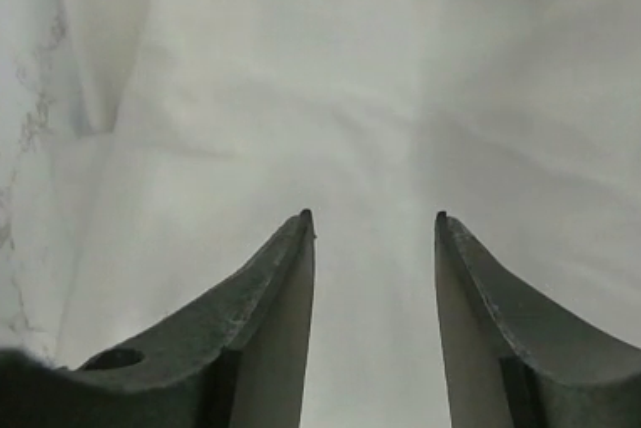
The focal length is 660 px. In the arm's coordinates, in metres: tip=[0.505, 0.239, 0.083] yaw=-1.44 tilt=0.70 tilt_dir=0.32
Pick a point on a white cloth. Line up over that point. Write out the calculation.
White cloth: at (628, 79)
Spot straight below the gripper: (399, 182)
Gap right in the image ≈ 0.066 m
Gap up in the image ≈ 0.031 m
Image right, in the arm's axes = (cos(yaw), sin(yaw)) = (cos(-1.44), sin(-1.44)) = (0.130, -0.991)
Image up, in the arm's axes = (-sin(yaw), cos(yaw)) = (0.991, 0.130)
Move = gap right × image right + gap up × image up = 0.066 × (0.130, -0.991) + 0.031 × (0.991, 0.130) = (0.039, -0.061) m
Goal = tip + move = (0.505, 0.239) + (0.039, -0.061) = (0.544, 0.178) m
Distance to move = √(0.039² + (-0.061)²) = 0.072 m
Lined up to begin with (within 0.02 m)? 0.072 ≥ 0.02, so no
